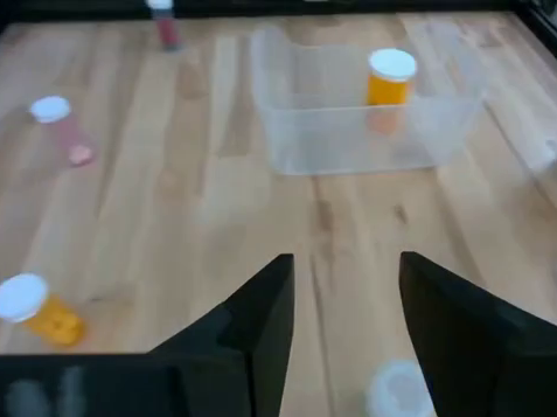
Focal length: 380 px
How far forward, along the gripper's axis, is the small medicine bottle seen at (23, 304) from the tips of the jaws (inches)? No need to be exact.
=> 3 in
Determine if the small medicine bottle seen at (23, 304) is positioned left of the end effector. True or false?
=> true
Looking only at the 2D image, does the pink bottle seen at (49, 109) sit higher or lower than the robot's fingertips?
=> higher
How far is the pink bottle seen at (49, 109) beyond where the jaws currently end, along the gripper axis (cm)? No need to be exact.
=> 23 cm
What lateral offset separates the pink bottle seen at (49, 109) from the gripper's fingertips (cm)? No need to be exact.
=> left by 24 cm
